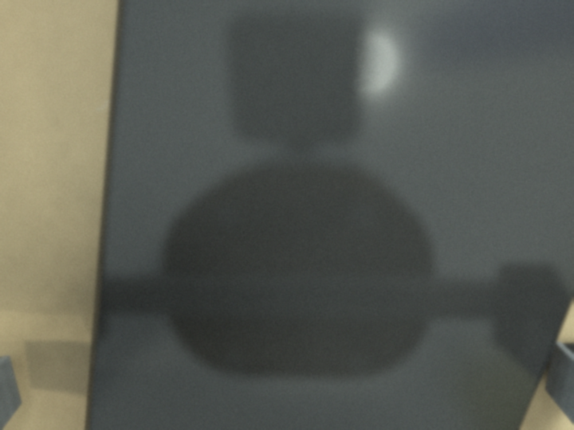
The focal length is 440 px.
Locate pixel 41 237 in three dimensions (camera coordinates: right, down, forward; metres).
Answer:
(-0.043, 0.004, 0.077)

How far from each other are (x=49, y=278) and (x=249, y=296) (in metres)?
0.04

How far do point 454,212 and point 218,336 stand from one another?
42mm

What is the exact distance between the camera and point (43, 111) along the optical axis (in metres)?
0.07

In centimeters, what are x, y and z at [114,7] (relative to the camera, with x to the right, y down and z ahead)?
(-2.6, -3.1, 6.6)

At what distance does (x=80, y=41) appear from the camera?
6.8 cm

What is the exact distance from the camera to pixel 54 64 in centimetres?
6.9

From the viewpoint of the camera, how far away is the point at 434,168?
0.06 meters

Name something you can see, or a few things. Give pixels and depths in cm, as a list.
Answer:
- phone (333, 214): 6.6 cm

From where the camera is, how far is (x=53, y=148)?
73 mm

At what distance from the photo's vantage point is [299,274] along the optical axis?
0.226 ft

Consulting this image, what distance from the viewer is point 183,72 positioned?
61mm

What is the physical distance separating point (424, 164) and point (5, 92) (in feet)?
0.22

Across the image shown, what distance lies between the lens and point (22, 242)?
7.7cm
